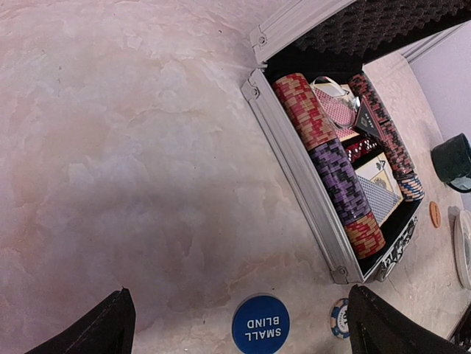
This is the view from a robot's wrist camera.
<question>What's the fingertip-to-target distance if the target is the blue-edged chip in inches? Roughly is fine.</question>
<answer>It measures 7 inches.</answer>
